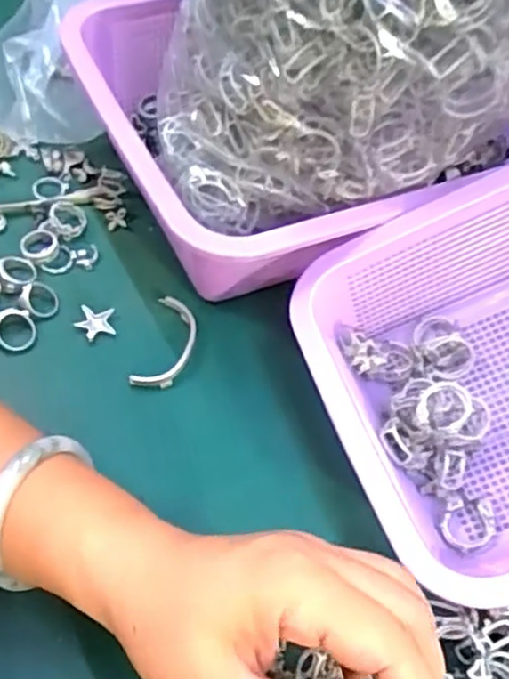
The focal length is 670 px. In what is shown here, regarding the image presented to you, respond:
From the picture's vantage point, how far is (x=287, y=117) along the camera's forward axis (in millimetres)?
348

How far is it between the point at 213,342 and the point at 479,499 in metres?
0.17

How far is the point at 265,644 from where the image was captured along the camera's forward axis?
212 mm

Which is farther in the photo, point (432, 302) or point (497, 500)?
point (432, 302)

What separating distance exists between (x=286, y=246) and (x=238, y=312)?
3.25 inches

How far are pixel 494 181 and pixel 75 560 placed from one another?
0.28 m

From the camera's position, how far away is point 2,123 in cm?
46.7

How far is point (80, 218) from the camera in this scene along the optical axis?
0.43 m

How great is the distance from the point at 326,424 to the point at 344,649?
0.626 feet

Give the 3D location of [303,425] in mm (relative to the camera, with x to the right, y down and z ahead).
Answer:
(26, 51, 389)

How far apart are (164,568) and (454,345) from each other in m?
0.23

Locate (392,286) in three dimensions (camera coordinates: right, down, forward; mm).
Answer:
(72, -26, 394)

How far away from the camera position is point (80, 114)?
0.49m

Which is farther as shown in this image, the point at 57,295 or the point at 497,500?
the point at 57,295

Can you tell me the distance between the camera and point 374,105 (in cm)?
33.0

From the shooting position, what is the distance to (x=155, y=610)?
8.44 inches

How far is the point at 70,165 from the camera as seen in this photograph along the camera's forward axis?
0.46 metres

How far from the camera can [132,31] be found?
455 millimetres

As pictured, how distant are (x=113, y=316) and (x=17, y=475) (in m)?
0.16

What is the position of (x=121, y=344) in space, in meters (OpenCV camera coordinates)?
(-0.079, 0.005, 0.388)
